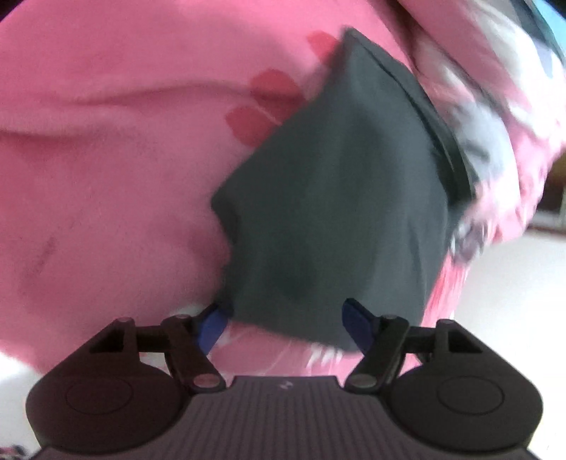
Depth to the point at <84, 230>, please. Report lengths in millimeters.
79mm, roughly.
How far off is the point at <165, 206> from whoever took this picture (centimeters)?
Somewhere near 10.4cm.
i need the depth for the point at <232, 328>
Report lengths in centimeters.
Depth: 14.0cm.
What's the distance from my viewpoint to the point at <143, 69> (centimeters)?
That's 8.5cm.
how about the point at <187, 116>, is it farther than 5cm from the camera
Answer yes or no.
Yes
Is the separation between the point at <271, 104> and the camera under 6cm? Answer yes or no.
No
